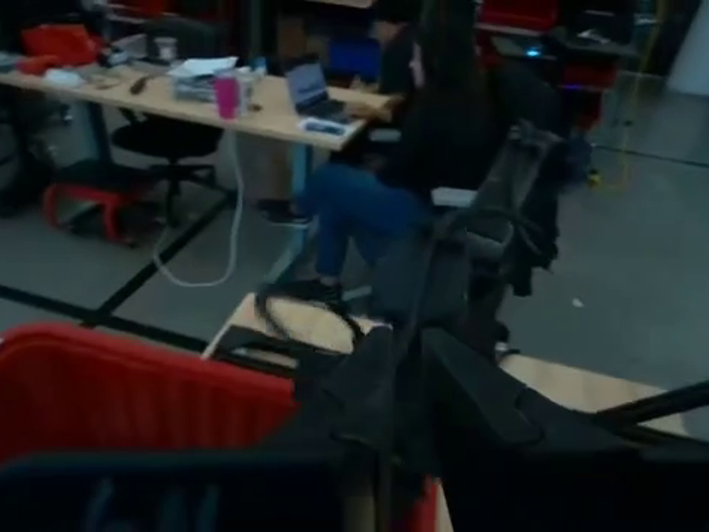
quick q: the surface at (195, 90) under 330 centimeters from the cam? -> Yep
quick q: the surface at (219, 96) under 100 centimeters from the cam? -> Nope
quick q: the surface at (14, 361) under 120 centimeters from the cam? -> Yep
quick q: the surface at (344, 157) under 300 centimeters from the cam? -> Yep
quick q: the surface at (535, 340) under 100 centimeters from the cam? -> Nope
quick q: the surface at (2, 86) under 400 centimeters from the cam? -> Yep
